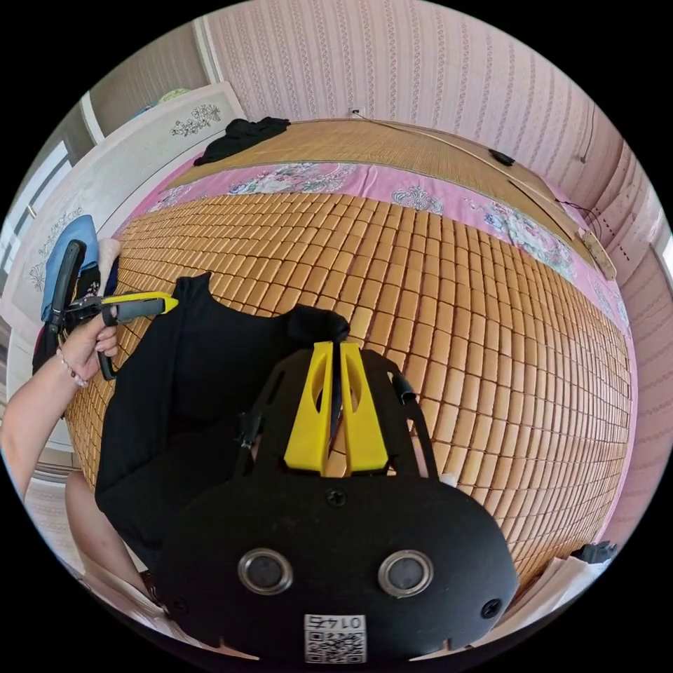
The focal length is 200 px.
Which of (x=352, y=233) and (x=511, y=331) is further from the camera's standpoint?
(x=352, y=233)

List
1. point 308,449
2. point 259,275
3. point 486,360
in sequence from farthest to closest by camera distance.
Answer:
point 259,275 > point 486,360 > point 308,449

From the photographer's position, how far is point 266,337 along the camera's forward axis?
214 mm

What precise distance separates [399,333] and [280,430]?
169 millimetres

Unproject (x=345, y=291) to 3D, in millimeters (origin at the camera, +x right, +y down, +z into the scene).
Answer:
(9, -60, 229)

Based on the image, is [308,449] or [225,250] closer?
[308,449]

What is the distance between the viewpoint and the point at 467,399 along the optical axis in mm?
174

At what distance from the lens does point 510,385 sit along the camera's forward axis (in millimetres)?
172

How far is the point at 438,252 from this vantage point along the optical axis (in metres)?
0.244

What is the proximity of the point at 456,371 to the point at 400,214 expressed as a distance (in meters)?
0.265

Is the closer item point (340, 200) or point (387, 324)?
point (387, 324)

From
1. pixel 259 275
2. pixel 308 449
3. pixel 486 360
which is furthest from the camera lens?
pixel 259 275

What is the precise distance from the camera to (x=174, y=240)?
12.60 inches

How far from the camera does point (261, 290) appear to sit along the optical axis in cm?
24.0

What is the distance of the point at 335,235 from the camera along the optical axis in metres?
0.267

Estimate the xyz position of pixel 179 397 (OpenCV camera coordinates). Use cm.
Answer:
(-19.2, 6.7, 19.0)

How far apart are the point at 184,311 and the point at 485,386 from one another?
401 millimetres

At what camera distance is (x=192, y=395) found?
7.53 inches

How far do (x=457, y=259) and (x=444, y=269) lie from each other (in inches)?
1.42

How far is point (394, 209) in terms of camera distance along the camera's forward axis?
286 mm

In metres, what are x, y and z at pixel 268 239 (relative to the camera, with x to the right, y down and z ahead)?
(-0.110, -0.163, 0.277)

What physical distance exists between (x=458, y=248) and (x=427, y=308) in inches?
5.21

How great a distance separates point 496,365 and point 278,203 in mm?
440
